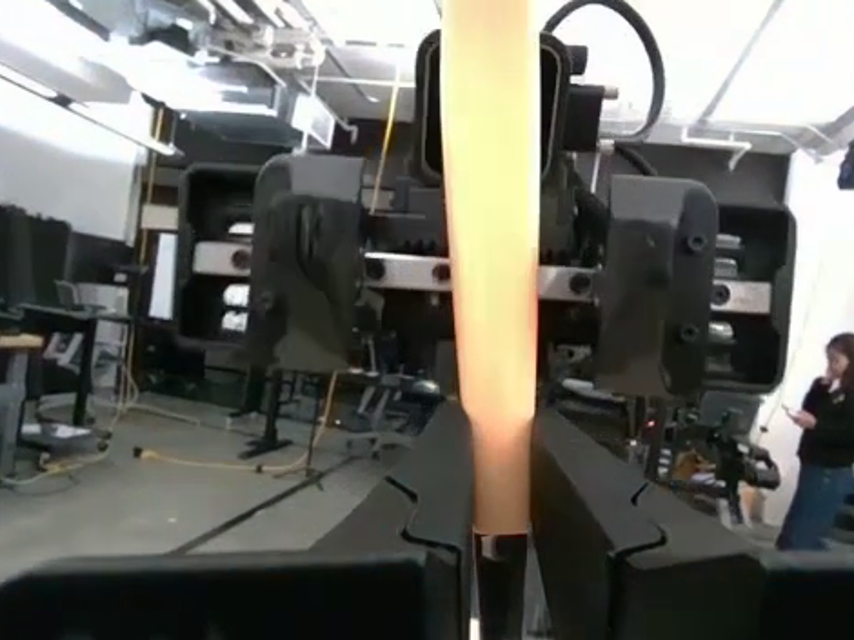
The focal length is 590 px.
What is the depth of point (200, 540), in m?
2.935
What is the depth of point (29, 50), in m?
3.945
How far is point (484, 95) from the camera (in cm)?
9.2
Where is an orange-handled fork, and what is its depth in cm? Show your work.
Pixel: (491, 217)
Edge pixels: (456, 326), (536, 326)
Span in the image = 536 − 456 = 80 px
Physical span ≈ 1.3 cm
Depth = focal length × physical span ÷ span in the image = 590 × 1.3 ÷ 80 = 9.6 cm
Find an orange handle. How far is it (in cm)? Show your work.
Pixel: (491, 510)
Edge pixels: (451, 269), (536, 269)
Span in the image = 536 − 451 = 85 px
Physical span ≈ 1.4 cm
Depth = focal length × physical span ÷ span in the image = 590 × 1.4 ÷ 85 = 9.7 cm
